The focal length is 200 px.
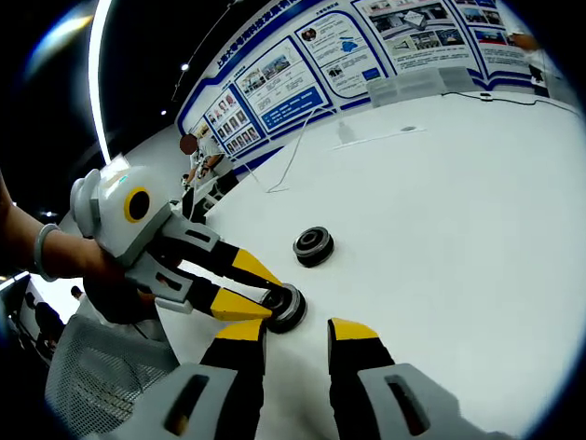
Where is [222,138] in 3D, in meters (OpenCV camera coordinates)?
(-1.325, -1.533, 3.301)

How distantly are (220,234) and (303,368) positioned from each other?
1.229 ft

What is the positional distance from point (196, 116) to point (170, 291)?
4174mm

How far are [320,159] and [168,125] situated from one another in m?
4.87

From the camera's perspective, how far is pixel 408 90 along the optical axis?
2.260ft

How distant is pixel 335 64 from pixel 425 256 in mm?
2263

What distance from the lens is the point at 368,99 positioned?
1.74m

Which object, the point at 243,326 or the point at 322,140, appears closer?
the point at 243,326

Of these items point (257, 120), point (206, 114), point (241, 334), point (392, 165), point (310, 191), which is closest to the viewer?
point (241, 334)

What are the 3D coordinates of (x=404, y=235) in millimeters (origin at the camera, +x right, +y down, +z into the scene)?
(106, 14, 165)

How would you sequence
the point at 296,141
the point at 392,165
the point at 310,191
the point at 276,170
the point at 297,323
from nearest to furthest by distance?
the point at 297,323 → the point at 392,165 → the point at 310,191 → the point at 276,170 → the point at 296,141

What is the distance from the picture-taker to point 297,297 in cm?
15.0

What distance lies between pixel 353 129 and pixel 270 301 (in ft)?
2.14

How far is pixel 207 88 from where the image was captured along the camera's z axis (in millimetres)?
2585

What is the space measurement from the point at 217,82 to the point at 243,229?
10.591 ft

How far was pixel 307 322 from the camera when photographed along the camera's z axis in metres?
0.15

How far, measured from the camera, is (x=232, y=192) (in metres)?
0.76

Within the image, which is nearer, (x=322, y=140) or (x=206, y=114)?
(x=322, y=140)

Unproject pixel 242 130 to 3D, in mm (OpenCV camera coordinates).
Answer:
(-832, -1475, 2951)

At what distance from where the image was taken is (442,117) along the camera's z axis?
35.4 centimetres

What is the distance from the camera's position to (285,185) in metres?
0.47

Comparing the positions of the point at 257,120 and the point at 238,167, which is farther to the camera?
the point at 238,167

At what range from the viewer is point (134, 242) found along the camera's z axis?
12.1 cm
